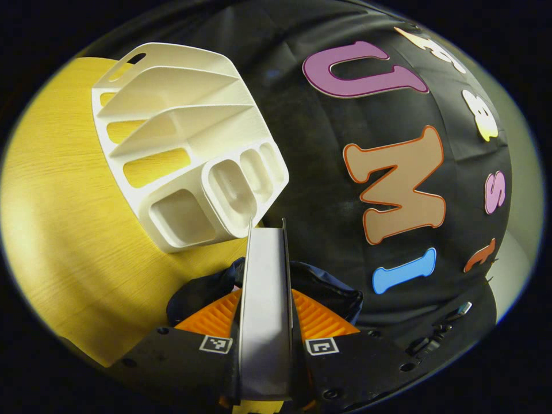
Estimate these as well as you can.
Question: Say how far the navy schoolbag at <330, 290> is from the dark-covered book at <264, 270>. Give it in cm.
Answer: ~13.6 cm.

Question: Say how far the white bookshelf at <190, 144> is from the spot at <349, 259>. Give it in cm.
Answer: ~57.8 cm.

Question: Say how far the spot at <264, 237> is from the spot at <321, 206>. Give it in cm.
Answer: ~37.3 cm.

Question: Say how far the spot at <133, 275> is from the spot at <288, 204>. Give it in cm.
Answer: ~43.7 cm.

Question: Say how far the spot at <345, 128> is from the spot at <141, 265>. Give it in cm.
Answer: ~50.2 cm.

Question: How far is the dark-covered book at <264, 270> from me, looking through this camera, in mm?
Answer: ~123 mm.

